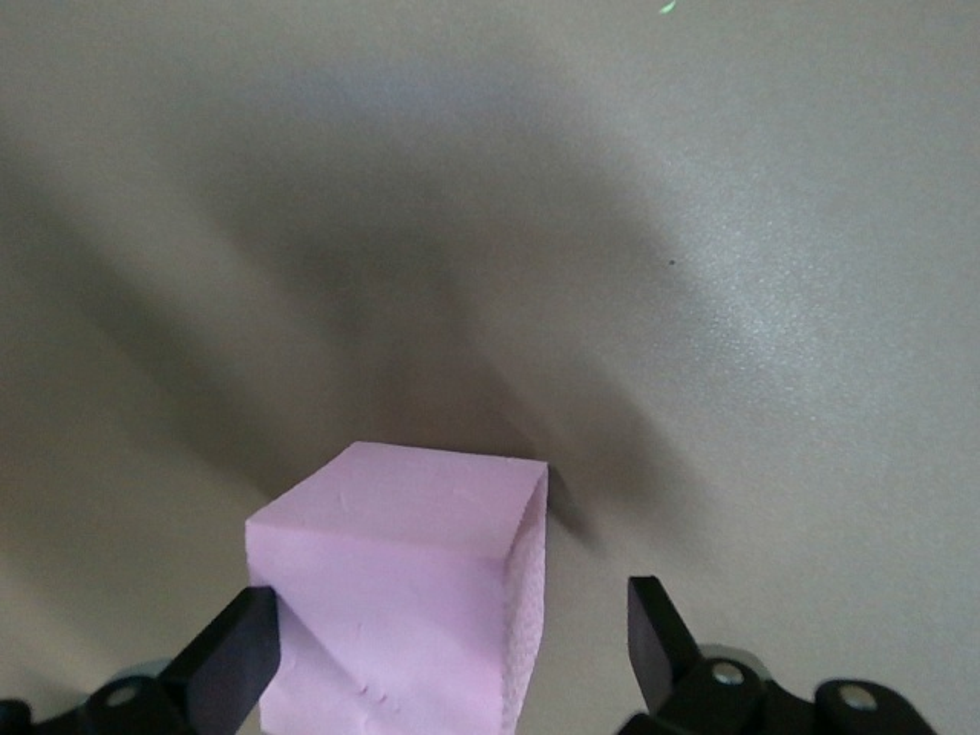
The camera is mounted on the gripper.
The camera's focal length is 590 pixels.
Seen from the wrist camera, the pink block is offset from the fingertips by 0.010 meters left.
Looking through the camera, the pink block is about 0.128 meters away.
